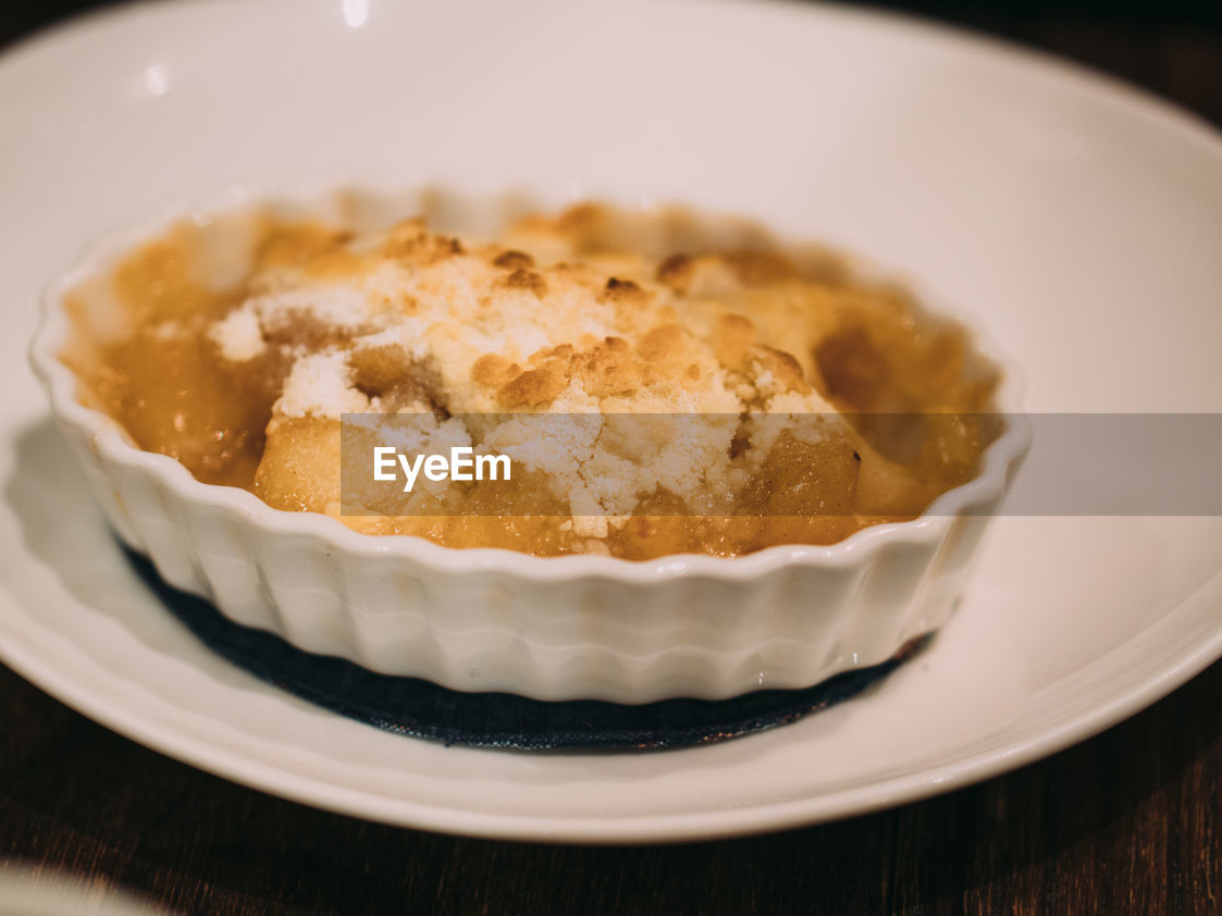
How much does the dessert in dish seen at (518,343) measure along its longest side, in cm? around 13.9cm
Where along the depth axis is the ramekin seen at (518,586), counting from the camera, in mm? around 192mm
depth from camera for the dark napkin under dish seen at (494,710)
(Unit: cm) around 20.7cm
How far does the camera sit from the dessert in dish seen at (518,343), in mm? around 215mm
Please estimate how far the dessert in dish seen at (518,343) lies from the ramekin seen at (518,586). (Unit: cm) around 4.1cm
